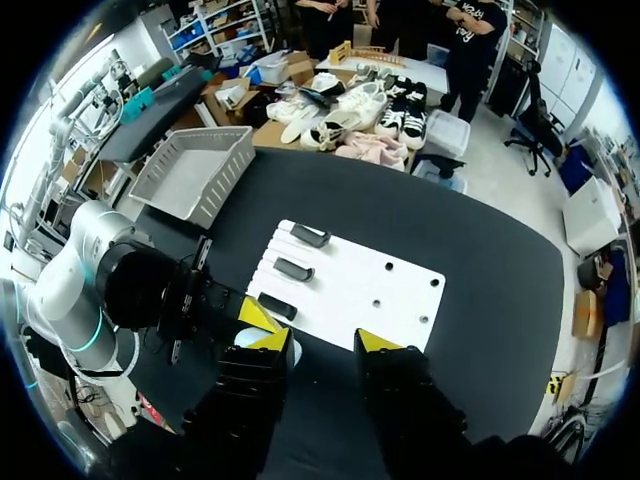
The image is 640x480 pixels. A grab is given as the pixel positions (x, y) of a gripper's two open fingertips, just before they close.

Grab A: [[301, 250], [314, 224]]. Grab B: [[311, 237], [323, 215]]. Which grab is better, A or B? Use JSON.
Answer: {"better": "A", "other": "finger_hits_object"}

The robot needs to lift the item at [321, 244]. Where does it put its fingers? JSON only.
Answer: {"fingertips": [[306, 250], [317, 228]]}

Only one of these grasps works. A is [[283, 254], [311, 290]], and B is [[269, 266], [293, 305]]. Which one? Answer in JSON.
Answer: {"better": "A", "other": "slips"}

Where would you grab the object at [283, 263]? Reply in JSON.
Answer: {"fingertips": [[290, 285], [301, 261]]}

